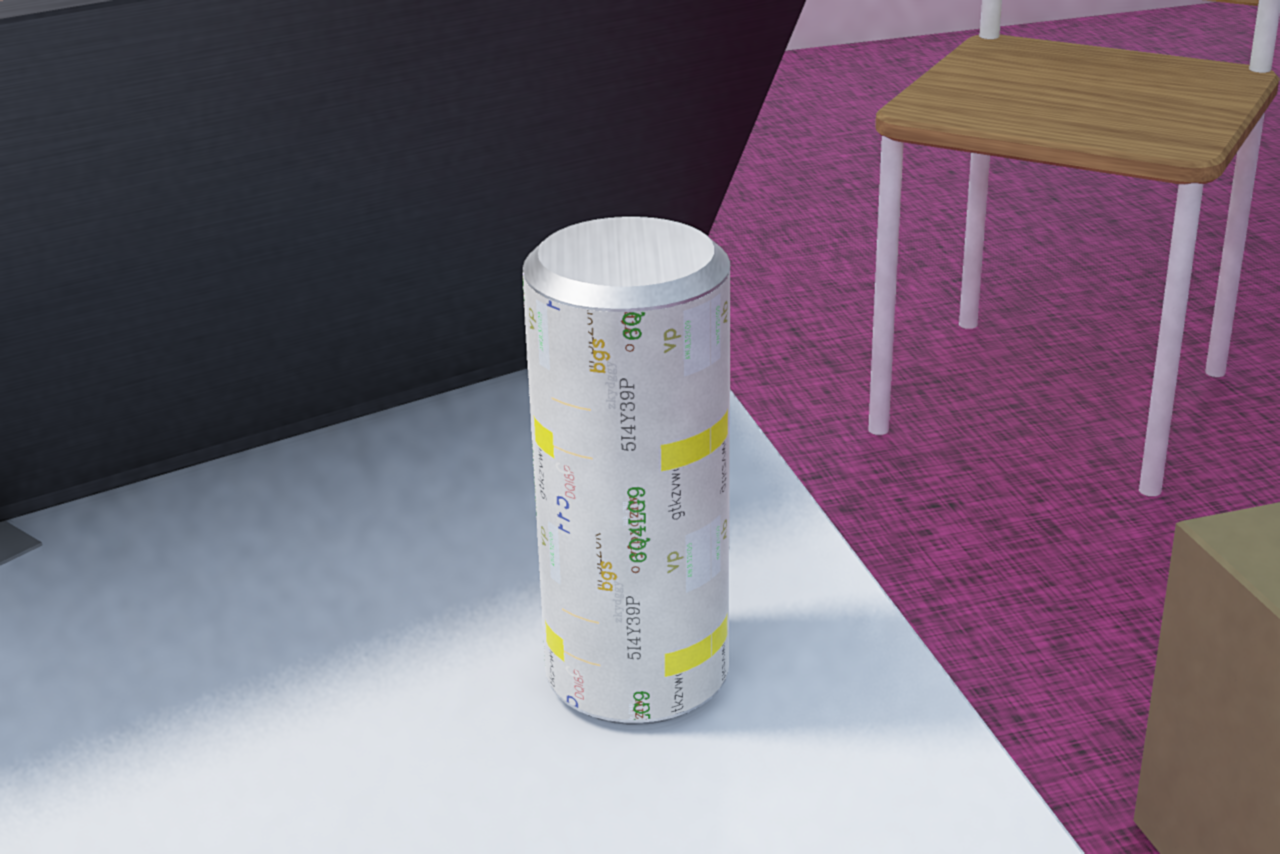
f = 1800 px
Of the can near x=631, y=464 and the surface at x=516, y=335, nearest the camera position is the can near x=631, y=464.
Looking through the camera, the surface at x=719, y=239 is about 313.9 centimeters away.
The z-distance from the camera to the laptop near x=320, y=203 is 55.3 centimeters.
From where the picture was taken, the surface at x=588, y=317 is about 44.1 centimeters away.
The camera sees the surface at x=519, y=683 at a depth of 52.2 centimeters.
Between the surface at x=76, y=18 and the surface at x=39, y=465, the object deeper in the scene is the surface at x=39, y=465.
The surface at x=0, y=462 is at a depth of 57.9 centimeters.
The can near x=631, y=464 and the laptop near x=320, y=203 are 15.5 centimeters apart.
